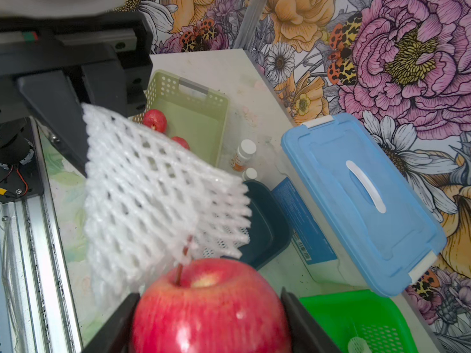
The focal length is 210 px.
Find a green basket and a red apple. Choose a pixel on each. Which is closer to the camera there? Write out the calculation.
Green basket: pixel (354, 313), depth ≈ 48.6 cm
Red apple: pixel (216, 318), depth ≈ 7.0 cm
Comparison: 7.0 < 48.6
Answer: red apple
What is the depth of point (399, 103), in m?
0.508
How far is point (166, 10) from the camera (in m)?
0.648
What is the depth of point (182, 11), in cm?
67.0
